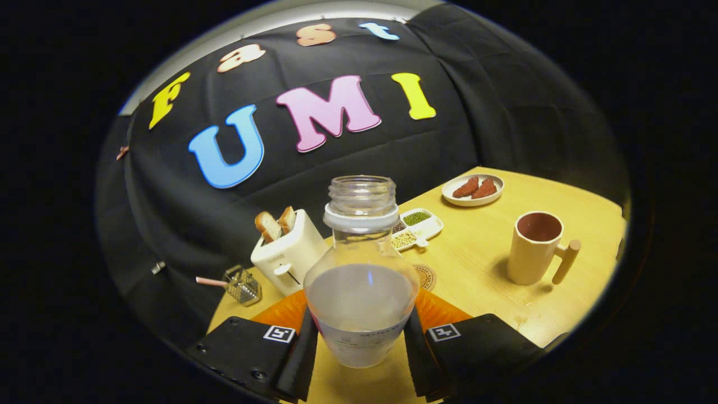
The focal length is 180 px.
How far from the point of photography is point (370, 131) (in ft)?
2.13

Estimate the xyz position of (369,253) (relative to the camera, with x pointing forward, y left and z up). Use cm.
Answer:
(8.5, -0.3, -2.4)

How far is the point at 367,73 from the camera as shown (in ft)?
1.91

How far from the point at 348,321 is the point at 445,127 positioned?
0.97 metres

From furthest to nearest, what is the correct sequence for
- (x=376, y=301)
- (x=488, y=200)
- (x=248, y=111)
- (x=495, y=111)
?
1. (x=495, y=111)
2. (x=248, y=111)
3. (x=488, y=200)
4. (x=376, y=301)

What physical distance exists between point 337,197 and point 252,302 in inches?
18.43

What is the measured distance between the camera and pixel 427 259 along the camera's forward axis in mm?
350

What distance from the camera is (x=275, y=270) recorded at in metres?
0.27

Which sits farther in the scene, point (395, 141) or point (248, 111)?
point (395, 141)

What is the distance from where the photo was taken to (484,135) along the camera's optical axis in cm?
82.1

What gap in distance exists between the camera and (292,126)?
21.85 inches

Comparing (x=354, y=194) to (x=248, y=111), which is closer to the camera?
(x=354, y=194)

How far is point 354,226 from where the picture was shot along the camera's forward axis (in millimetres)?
79

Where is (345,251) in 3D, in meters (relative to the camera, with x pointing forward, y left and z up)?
(0.087, 0.009, -0.023)

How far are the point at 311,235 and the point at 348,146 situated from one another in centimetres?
45.1

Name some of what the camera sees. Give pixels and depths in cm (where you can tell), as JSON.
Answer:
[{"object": "round brown coaster", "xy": [427, 276], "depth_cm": 29.7}, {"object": "beige cup", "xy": [535, 247]}, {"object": "white toaster", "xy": [286, 253], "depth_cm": 26.8}, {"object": "wooden table", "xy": [477, 270], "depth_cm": 26.6}, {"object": "small wire basket", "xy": [242, 285]}, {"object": "clear bottle", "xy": [360, 281]}]

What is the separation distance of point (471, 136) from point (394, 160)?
586 millimetres

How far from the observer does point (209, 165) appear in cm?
47.3
